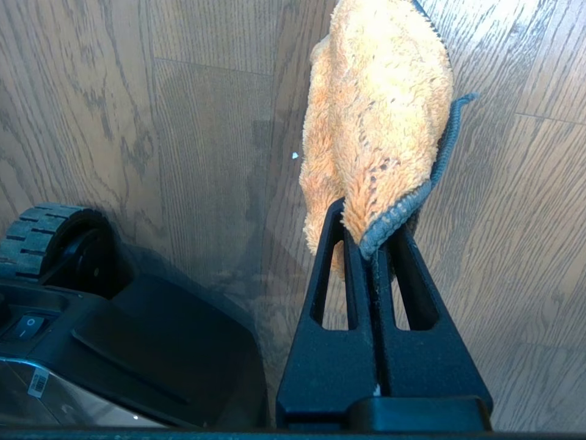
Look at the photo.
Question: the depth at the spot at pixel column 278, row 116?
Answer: approximately 0.430 meters

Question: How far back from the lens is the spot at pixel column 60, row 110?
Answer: approximately 0.468 meters

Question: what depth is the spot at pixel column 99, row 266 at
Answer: approximately 0.523 meters

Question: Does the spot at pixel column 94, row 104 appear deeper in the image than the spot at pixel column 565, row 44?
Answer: yes

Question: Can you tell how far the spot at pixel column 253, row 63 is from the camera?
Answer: approximately 0.408 meters

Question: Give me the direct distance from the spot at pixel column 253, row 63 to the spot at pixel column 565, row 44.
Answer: approximately 0.309 meters

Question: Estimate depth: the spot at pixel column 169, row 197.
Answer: approximately 0.501 meters

